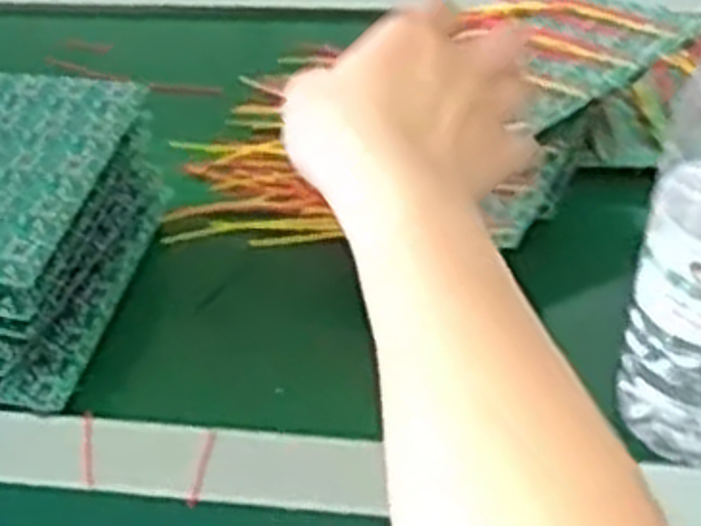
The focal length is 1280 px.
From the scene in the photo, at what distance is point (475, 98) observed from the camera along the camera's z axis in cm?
47.0

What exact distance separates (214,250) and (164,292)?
0.110ft

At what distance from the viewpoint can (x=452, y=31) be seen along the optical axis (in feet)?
1.60

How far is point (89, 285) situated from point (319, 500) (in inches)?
6.85

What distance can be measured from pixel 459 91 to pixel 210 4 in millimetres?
492

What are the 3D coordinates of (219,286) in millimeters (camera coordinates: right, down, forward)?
(-66, 12, 644)

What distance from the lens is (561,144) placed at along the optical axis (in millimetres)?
663

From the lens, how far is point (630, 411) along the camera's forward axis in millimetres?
569

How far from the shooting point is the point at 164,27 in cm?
92.1

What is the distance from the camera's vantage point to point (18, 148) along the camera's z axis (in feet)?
2.08

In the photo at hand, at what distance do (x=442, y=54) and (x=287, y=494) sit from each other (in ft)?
0.62

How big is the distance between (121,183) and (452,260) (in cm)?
31.2

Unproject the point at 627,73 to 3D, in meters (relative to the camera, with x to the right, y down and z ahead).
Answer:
(0.140, -0.097, 0.674)

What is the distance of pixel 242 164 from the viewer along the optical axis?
710 mm

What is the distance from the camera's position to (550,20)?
736mm

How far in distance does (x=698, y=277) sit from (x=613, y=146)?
0.803ft

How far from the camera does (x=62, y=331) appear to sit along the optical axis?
1.950 ft

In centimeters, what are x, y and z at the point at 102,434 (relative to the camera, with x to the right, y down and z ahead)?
(-10.9, 7.6, 55.9)
